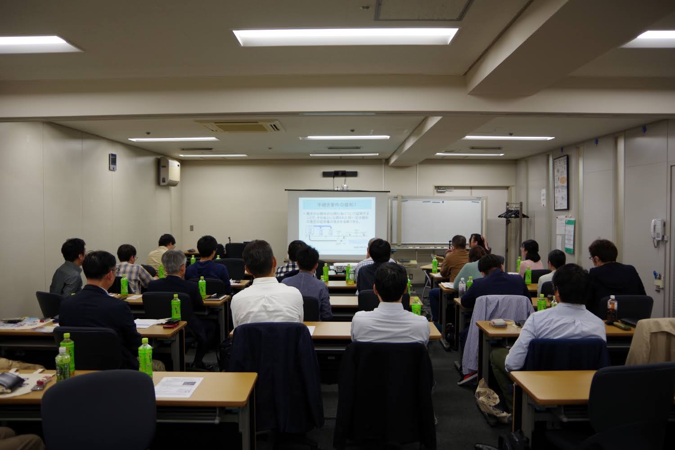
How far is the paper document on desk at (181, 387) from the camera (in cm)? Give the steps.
Edges: (154, 385), (199, 384)
Physical size: about 22.6 cm
Size in the image = sqrt((199 - 154)^2 + (385 - 384)^2) = 45 px
Focal length: about 420 px
Depth = focal length * physical size / size in the image = 420 * 22.6 / 45 = 210.9 cm
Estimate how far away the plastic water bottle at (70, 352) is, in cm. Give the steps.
Edges: (64, 332), (72, 375)
Physical size: about 22.6 cm
Size in the image = sqrt((72 - 64)^2 + (375 - 332)^2) = 44 px
Depth = focal length * physical size / size in the image = 420 * 22.6 / 44 = 215.7 cm
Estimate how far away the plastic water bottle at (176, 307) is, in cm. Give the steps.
Edges: (175, 293), (176, 320)
Physical size: about 23.0 cm
Size in the image = sqrt((176 - 175)^2 + (320 - 293)^2) = 27 px
Depth = focal length * physical size / size in the image = 420 * 23.0 / 27 = 357.8 cm
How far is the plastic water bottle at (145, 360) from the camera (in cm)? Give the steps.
Edges: (144, 337), (145, 373)
Physical size: about 19.5 cm
Size in the image = sqrt((145 - 144)^2 + (373 - 337)^2) = 36 px
Depth = focal length * physical size / size in the image = 420 * 19.5 / 36 = 227.5 cm
